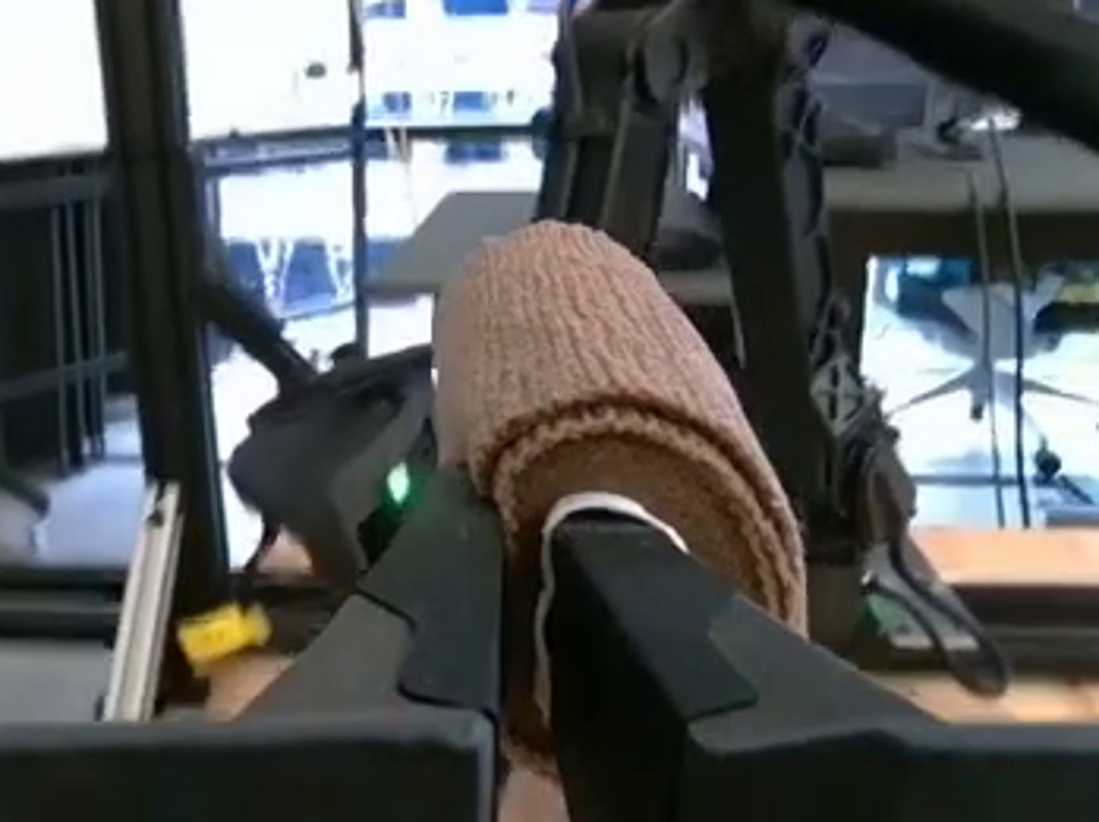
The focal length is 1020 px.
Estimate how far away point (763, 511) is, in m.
0.099
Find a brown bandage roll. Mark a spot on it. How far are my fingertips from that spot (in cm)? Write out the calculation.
Where the fingertips would meet: at (524, 508), depth ≈ 10.9 cm
Brown bandage roll: at (584, 395), depth ≈ 10.0 cm
Ahead = object depth − fingertip depth = 10.0 − 10.9 = -0.9 cm
Right of the fingertips ≈ 0.5 cm
Down from the fingertips ≈ -1.3 cm
Total distance = √(ahead² + right² + down²) = √((-0.9)² + 0.5² + (-1.3)²) = 1.7 cm
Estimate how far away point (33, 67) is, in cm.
244.9
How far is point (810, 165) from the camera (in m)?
0.471
